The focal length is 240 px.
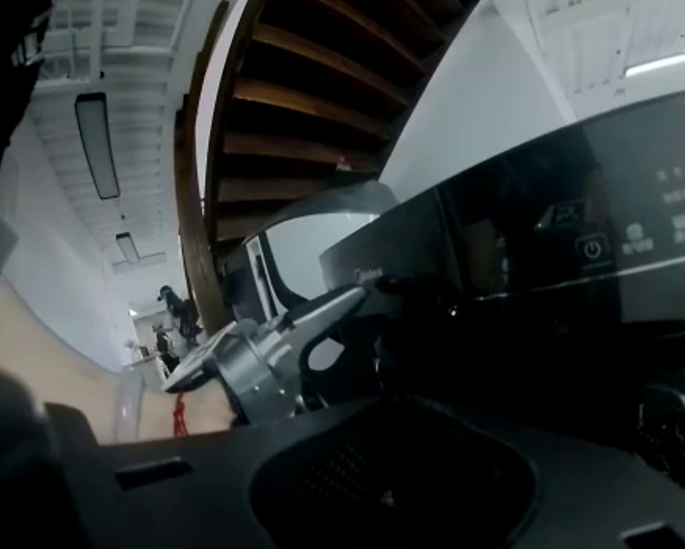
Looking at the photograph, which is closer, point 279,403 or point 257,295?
point 279,403

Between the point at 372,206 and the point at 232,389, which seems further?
the point at 372,206

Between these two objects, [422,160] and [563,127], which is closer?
[563,127]

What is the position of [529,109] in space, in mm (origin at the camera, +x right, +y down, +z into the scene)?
(1097, -1073, 987)

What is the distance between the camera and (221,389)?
0.484ft

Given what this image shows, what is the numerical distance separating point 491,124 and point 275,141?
1368 mm

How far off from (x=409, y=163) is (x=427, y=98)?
523mm

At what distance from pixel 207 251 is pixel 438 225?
1598 mm

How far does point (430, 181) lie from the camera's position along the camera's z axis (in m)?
1.594

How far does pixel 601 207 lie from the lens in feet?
0.244

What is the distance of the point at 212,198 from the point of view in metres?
1.288

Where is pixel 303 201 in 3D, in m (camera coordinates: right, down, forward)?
(-0.109, -0.194, 0.636)

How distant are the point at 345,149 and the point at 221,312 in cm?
137.7

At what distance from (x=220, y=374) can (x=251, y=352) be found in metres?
0.025

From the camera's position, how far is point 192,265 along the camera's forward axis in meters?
1.404

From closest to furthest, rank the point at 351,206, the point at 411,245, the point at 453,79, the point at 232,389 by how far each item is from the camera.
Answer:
the point at 232,389 → the point at 411,245 → the point at 351,206 → the point at 453,79

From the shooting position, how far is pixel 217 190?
1.265 m

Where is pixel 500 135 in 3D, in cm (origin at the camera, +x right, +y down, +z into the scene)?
(97.0, -92.3, 115.9)

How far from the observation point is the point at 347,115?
139.0cm

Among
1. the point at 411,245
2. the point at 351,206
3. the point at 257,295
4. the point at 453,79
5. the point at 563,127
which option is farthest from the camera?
the point at 453,79

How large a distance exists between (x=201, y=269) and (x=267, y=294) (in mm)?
983

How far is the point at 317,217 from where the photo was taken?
0.586 metres

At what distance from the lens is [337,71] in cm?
109.6
